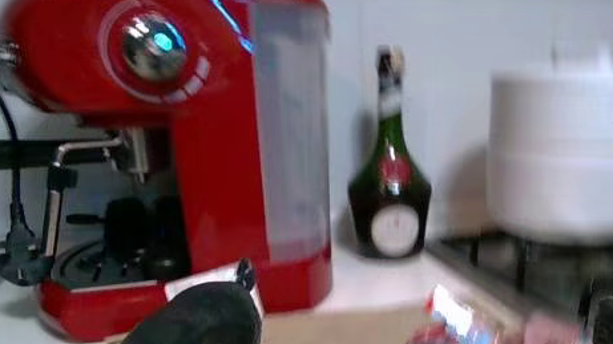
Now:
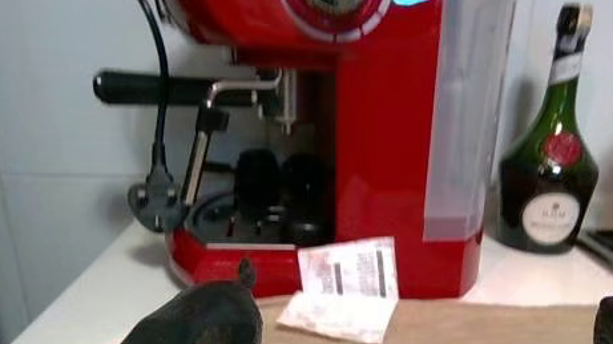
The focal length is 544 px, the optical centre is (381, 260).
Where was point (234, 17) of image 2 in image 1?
[69, 89]
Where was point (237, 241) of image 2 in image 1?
[101, 283]
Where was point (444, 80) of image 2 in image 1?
[270, 124]
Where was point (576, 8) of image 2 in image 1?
[387, 50]
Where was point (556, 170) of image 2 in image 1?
[394, 189]
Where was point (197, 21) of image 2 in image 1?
[37, 94]
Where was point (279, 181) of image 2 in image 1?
[146, 225]
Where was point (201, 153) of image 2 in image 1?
[55, 209]
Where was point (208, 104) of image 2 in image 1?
[56, 164]
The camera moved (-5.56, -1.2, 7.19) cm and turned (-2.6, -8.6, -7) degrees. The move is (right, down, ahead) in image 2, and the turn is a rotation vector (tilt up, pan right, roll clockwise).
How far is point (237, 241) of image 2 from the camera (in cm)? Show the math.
In image 1: (101, 283)
Lens distortion: small
Without the rotation = (101, 283) rotated by (2.6, 8.6, 7) degrees = (198, 230)
Parallax in x = 198 − 237 = -39 px
Pixels from centre = 198 − 381 = -183 px
Depth = (focal length × move right − pixels from centre × move ahead) / parallax = (544 × (-5.56) − (-183) × 7.19) / (-39) = (-3024.64 − (-1315.77)) / (-39) = -1708.87 / (-39) = 43.8 cm
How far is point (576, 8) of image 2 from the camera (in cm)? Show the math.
In image 1: (387, 50)
Lens distortion: small
Without the rotation = (387, 50) rotated by (2.6, 8.6, 7) degrees = (498, 25)
Parallax in x = 498 − 576 = -78 px
Pixels from centre = 498 − 381 = 117 px
Depth = (focal length × move right − pixels from centre × move ahead) / parallax = (544 × (-5.56) − 117 × 7.19) / (-78) = (-3024.64 − 841.23) / (-78) = -3865.87 / (-78) = 49.6 cm
